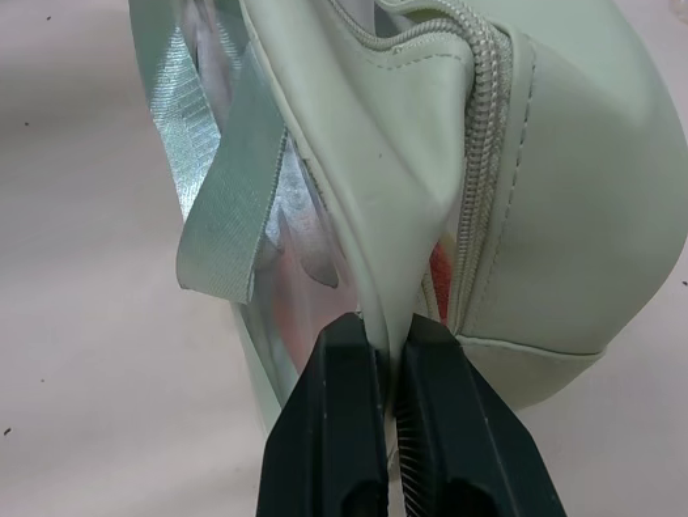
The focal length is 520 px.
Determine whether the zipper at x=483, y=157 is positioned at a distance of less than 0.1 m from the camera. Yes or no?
yes

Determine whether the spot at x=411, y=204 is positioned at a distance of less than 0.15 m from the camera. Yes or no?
yes

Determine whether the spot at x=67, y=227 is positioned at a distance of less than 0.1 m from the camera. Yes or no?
no

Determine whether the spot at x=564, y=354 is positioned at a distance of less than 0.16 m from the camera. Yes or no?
yes

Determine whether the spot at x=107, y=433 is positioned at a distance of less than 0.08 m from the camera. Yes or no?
no

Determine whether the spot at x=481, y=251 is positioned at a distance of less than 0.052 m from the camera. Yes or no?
no

